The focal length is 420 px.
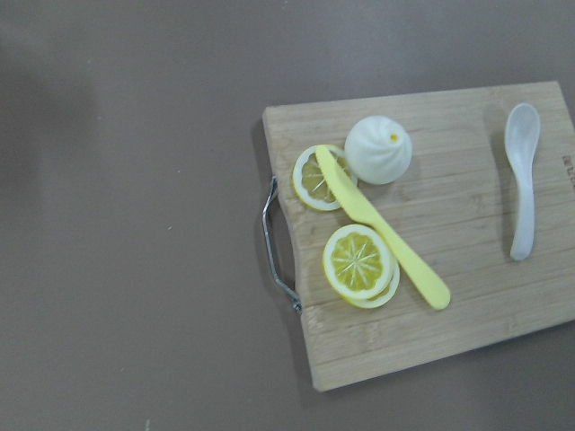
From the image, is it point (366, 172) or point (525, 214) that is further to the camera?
point (525, 214)

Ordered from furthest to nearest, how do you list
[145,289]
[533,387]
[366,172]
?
[533,387]
[366,172]
[145,289]

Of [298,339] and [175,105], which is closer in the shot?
[298,339]

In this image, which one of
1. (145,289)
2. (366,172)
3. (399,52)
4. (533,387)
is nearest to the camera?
(145,289)

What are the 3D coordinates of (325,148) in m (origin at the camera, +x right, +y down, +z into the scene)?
(0.033, -0.060, 0.360)

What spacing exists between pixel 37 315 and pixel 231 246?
14.9 centimetres

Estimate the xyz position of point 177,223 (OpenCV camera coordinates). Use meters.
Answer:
(-0.090, 0.004, 0.339)

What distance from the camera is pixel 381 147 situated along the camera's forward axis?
1.118 ft

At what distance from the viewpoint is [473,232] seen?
0.385 metres

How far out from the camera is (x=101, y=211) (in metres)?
0.328

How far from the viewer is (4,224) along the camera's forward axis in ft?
1.018

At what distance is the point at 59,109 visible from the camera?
33.9 cm

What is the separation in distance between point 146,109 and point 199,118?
4.4 centimetres

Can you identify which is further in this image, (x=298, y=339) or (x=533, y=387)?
(x=533, y=387)

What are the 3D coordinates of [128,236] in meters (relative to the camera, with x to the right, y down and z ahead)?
(-0.125, 0.015, 0.328)

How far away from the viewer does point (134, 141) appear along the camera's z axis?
34.6 centimetres

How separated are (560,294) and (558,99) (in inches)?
8.34

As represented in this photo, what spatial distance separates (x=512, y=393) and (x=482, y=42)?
36.4 cm

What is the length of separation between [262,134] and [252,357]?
0.625ft

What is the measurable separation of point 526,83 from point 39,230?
501 millimetres

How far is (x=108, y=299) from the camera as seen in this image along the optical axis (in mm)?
314

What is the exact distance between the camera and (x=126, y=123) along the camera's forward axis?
0.348 metres

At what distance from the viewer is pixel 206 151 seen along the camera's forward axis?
0.358 metres
